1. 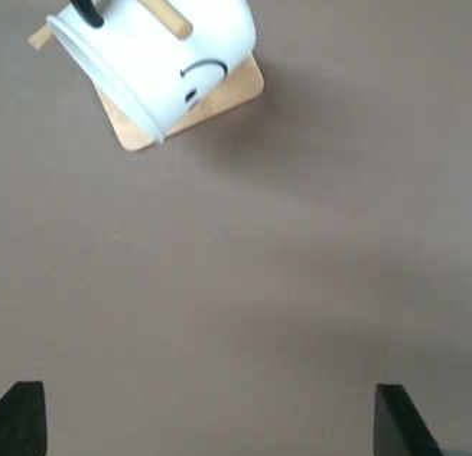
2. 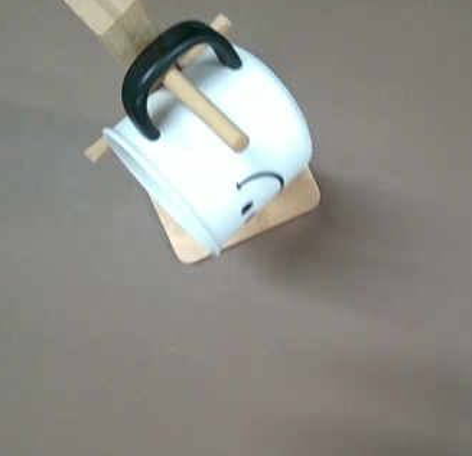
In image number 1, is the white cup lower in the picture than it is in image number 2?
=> no
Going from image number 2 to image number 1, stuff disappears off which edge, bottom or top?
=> top
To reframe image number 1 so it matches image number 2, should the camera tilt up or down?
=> up
